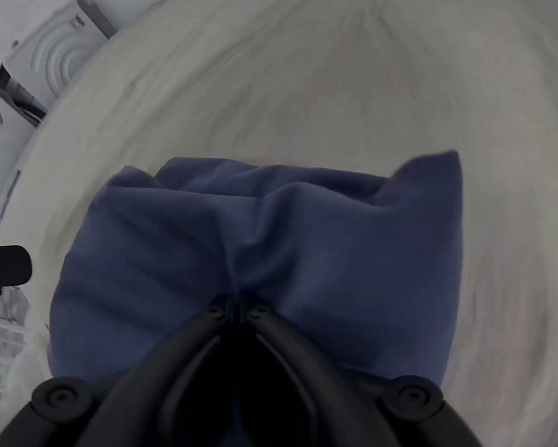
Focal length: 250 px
How far apart are the spot at (280, 64) and the spot at (149, 249) in real space, point to point? Roughly is fine. 18 cm
Camera distance of the spot at (335, 156)? Roughly is fine. 14 cm
Given the spot at (139, 84) and the spot at (303, 208), return the one farther from the camera. The spot at (139, 84)
